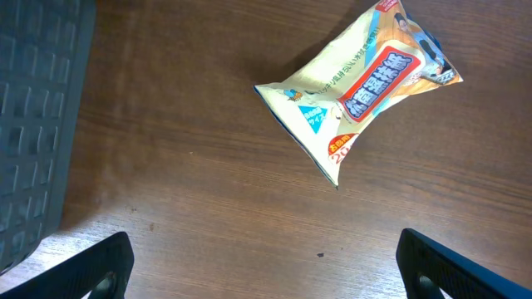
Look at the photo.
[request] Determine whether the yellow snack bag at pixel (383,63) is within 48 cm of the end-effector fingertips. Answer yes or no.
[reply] yes
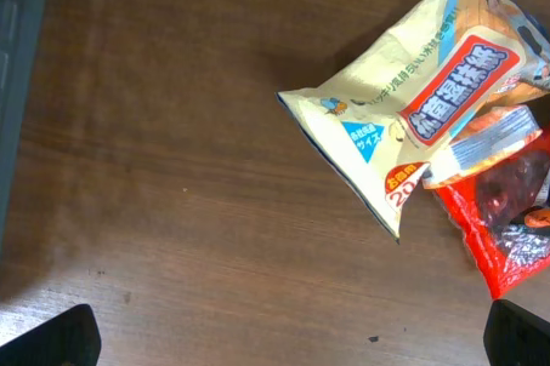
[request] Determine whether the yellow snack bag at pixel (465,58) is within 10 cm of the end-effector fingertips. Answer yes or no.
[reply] no
